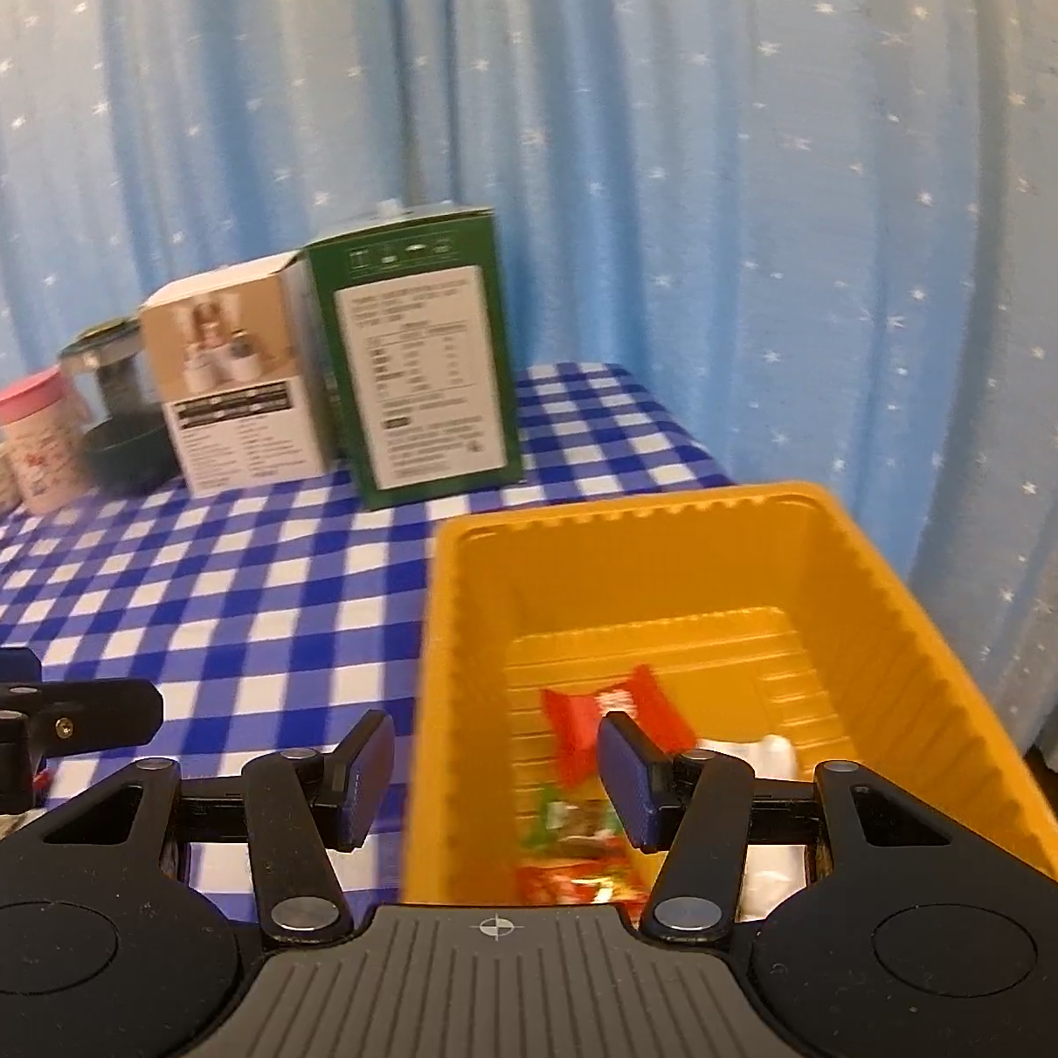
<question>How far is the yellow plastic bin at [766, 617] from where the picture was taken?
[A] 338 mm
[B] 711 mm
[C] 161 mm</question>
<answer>[A] 338 mm</answer>
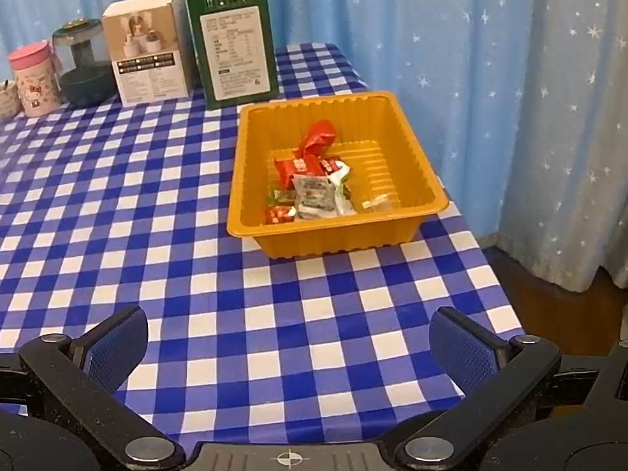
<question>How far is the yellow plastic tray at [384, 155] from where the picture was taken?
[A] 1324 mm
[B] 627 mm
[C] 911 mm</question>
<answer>[B] 627 mm</answer>
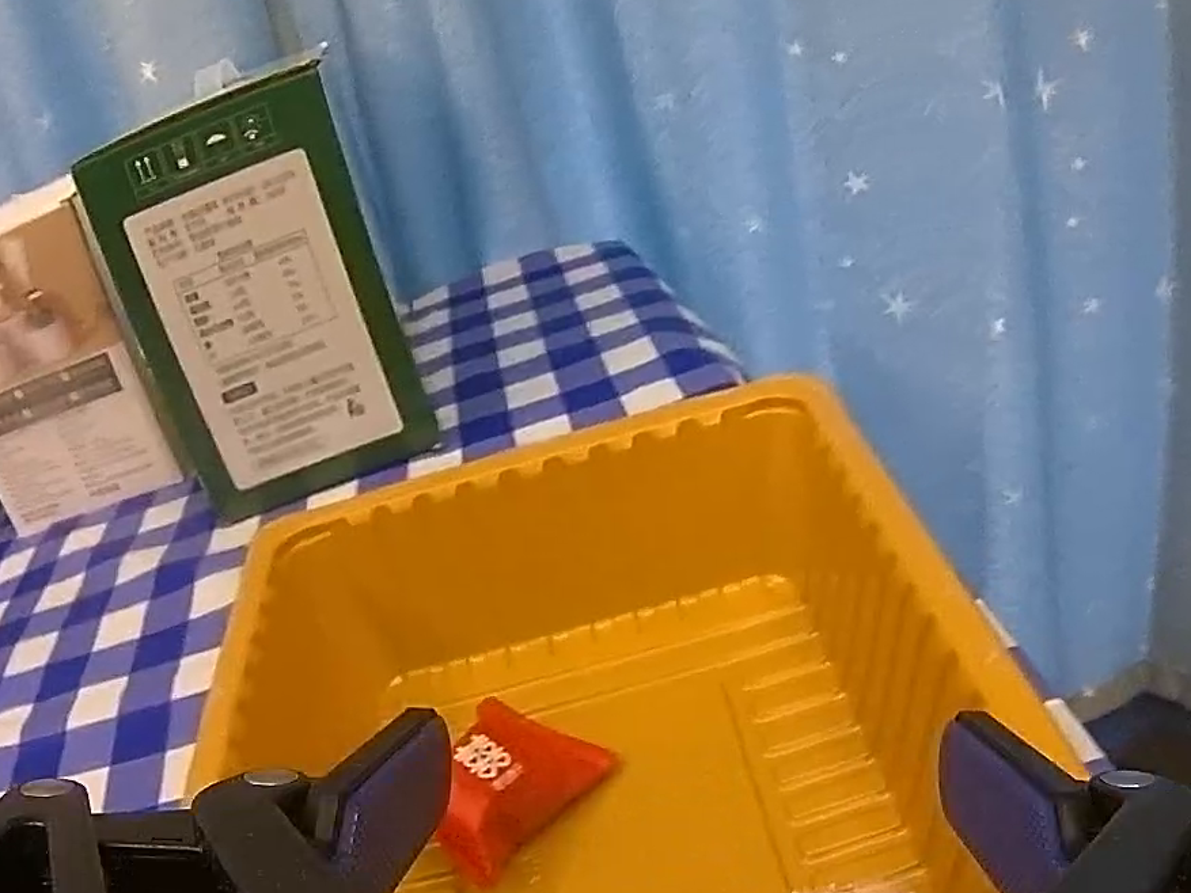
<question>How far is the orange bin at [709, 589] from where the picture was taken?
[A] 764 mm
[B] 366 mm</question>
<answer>[B] 366 mm</answer>
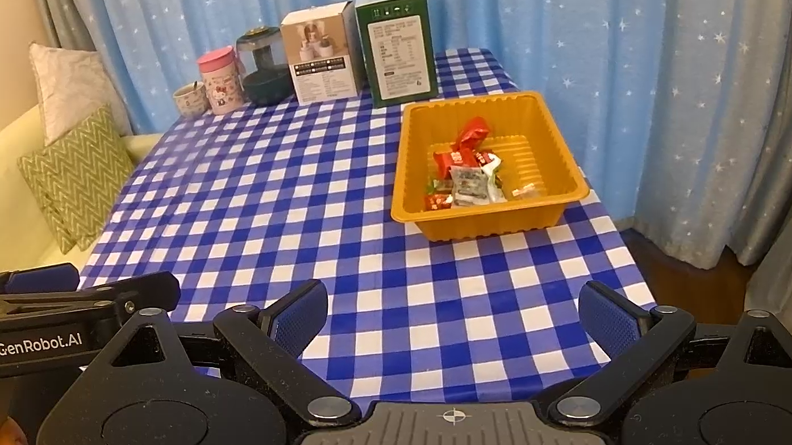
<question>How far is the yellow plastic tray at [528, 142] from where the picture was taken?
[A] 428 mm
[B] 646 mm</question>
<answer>[B] 646 mm</answer>
